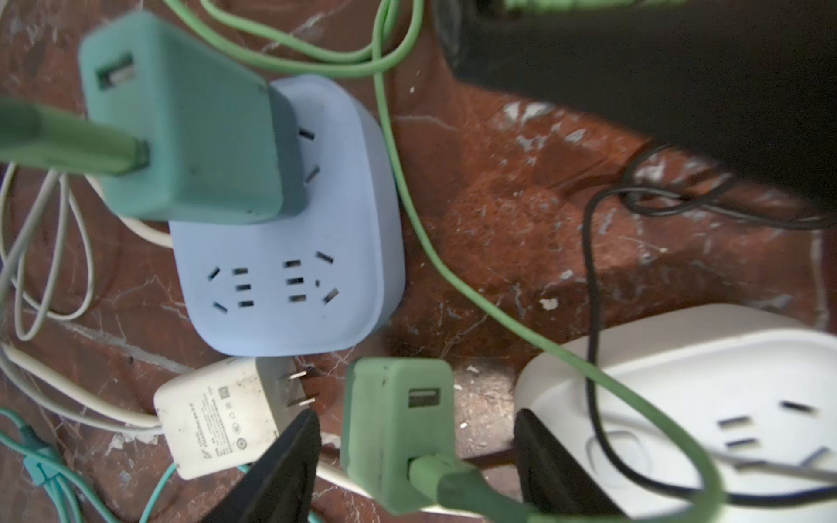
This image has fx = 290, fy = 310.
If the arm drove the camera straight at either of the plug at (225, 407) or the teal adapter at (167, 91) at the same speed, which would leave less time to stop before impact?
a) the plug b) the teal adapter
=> b) the teal adapter
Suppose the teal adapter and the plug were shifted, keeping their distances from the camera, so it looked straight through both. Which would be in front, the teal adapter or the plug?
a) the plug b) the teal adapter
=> b) the teal adapter
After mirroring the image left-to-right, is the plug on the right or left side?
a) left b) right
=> b) right
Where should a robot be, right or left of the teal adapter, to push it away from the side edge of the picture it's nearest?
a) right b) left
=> b) left
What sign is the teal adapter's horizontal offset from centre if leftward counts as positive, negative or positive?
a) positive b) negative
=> a) positive
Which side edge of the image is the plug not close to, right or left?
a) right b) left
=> a) right
